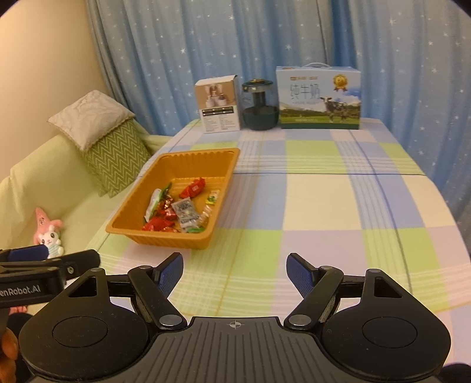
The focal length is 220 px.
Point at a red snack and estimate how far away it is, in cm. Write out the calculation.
Pixel: (156, 224)
Endpoints: (145, 224), (174, 224)
Span in pixels = 174 − 145 = 29 px
True span ≈ 5.7 cm
Depth = focal length × true span / span in pixels = 220 × 5.7 / 29 = 43.2 cm
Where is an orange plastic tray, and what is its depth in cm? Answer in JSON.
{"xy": [180, 168], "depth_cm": 54.7}
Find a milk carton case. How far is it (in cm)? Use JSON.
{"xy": [323, 97], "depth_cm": 59.9}
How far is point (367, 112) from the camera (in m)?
0.73
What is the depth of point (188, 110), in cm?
120.4
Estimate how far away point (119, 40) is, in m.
1.02
